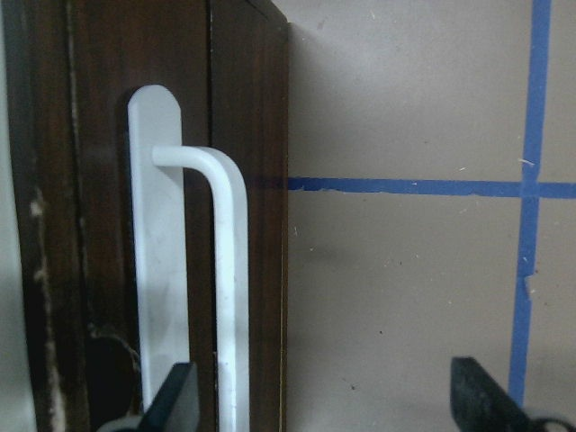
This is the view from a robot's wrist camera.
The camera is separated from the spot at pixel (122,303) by 143 millimetres.
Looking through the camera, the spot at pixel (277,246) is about 291 millimetres away.
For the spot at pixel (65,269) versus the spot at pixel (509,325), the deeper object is the spot at pixel (509,325).
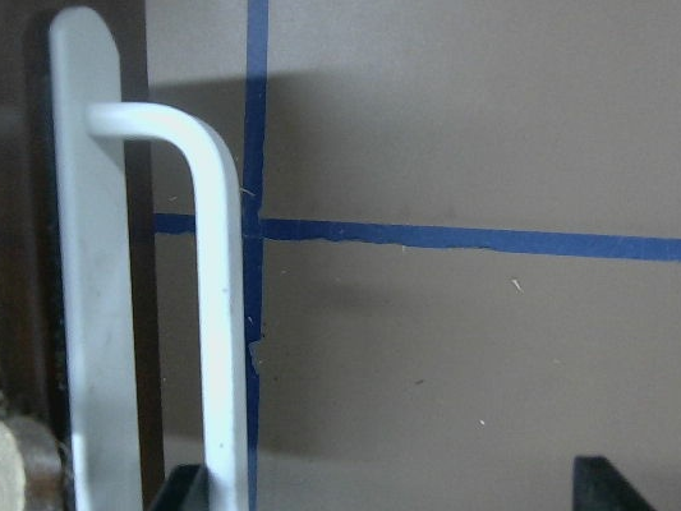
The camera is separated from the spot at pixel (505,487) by 271 millimetres.
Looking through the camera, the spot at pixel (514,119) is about 256 millimetres away.
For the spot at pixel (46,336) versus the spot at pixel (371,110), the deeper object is the spot at pixel (371,110).
